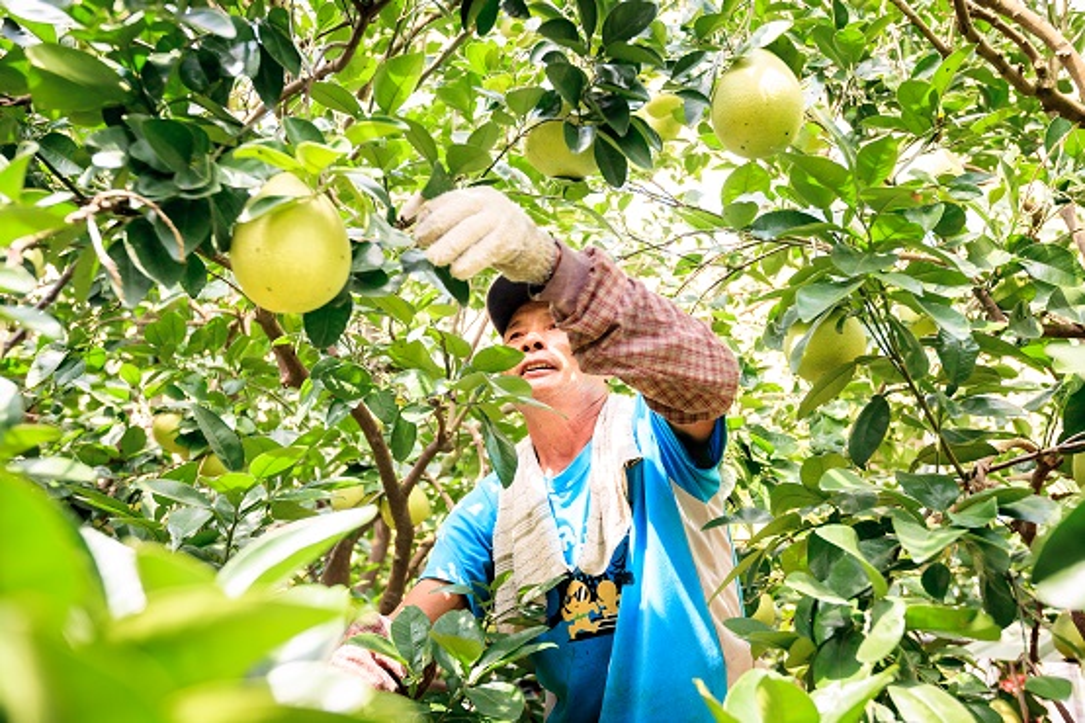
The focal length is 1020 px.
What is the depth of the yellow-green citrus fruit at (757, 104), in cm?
188.8
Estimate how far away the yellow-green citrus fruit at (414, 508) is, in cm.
293.7
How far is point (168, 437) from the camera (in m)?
2.80
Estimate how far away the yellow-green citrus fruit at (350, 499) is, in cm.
260.7
